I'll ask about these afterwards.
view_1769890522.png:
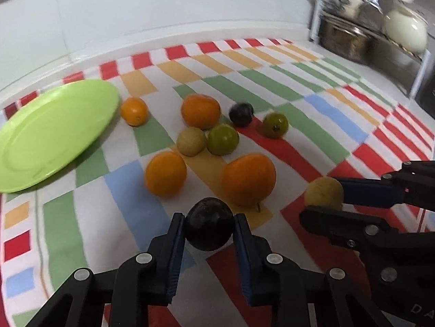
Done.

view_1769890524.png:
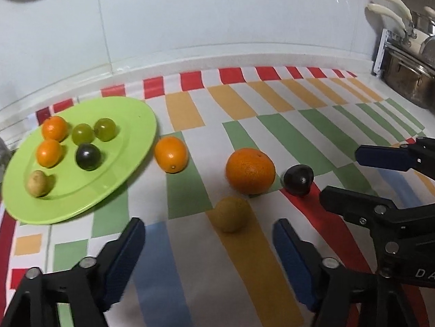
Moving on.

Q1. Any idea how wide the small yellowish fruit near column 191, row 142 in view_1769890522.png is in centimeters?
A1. about 2.7 cm

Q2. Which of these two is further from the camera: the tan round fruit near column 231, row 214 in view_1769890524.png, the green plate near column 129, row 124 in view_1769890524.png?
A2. the green plate

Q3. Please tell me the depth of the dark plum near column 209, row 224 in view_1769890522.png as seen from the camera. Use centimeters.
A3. about 10.8 cm

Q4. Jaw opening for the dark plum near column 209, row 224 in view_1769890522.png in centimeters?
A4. about 3.0 cm

